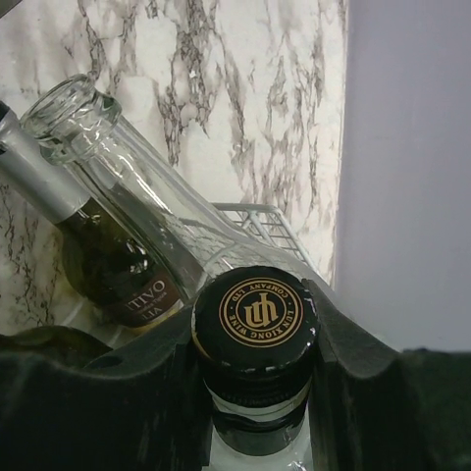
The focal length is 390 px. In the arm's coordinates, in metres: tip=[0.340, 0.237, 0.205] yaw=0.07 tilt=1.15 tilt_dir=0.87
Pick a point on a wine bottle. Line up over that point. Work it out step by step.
Wine bottle: pixel (67, 345)
Spot straight below the gripper: (186, 274)
Error right in the image ~ -0.014 m
Error up in the image ~ -0.050 m
Image right, in the arm's axes = (cos(yaw), sin(yaw)) = (cos(0.07), sin(0.07)) = (0.998, 0.070)
Image up, in the arm's axes = (-sin(yaw), cos(yaw)) = (-0.070, 0.998)
Move = error right * image right + error up * image up = -0.014 * (0.998, 0.070) + (-0.050) * (-0.070, 0.998) = (-0.010, -0.051) m
New position = tip + move = (0.340, 0.237) + (-0.010, -0.051) = (0.330, 0.186) m
Distance to move = sqrt((-0.010)**2 + (-0.051)**2) = 0.052 m
Already lined up (within 0.02 m)? 0.052 >= 0.02, so no
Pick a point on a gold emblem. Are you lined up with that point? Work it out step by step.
Gold emblem: pixel (261, 308)
Spot straight below the gripper: (186, 274)
Error right in the image ~ -0.047 m, ignoring height (the point only appears right of the landing spot because of the viewpoint)
Error up in the image ~ 0.012 m, ignoring height (the point only appears below the landing spot because of the viewpoint)
Image right, in the arm's axes = (cos(yaw), sin(yaw)) = (cos(0.07), sin(0.07)) = (0.998, 0.070)
Image up, in the arm's axes = (-sin(yaw), cos(yaw)) = (-0.070, 0.998)
Move = error right * image right + error up * image up = -0.047 * (0.998, 0.070) + 0.012 * (-0.070, 0.998) = (-0.048, 0.009) m
New position = tip + move = (0.340, 0.237) + (-0.048, 0.009) = (0.292, 0.246) m
Distance to move = sqrt((-0.048)**2 + 0.009**2) = 0.049 m
Lined up (within 0.02 m)? 0.049 >= 0.02, so no
